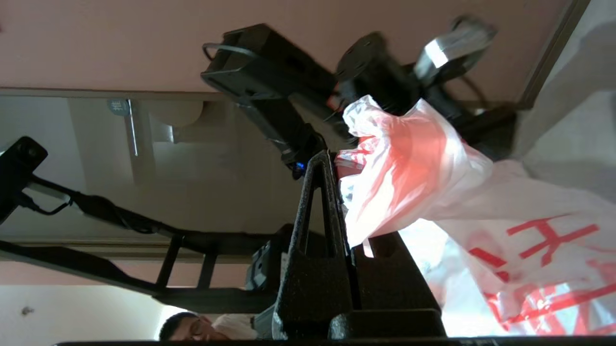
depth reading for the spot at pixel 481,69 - 0.736 m
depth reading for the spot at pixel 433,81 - 0.288 m
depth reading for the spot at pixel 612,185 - 0.564 m
